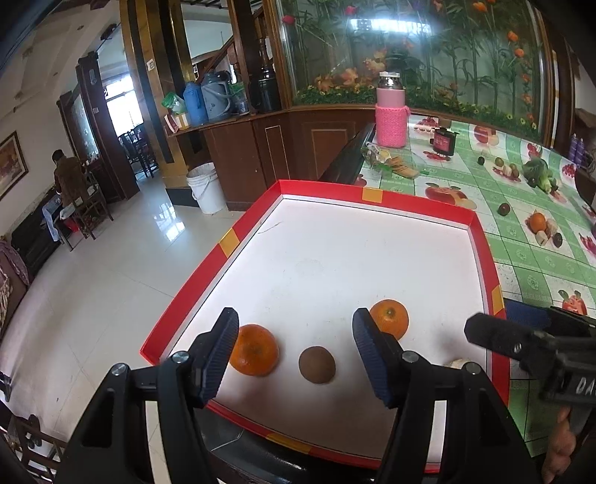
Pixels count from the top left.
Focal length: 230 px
Okay, the point at (x=376, y=298) versus the point at (x=418, y=100): which one's closer to the camera?
=> the point at (x=376, y=298)
For this image, determine the depth of the point at (x=263, y=252). Round it.
=> 9 in
Can you tell how much farther the camera is from the point at (x=308, y=157) than from the point at (x=346, y=394)? Round it.
=> 52 in
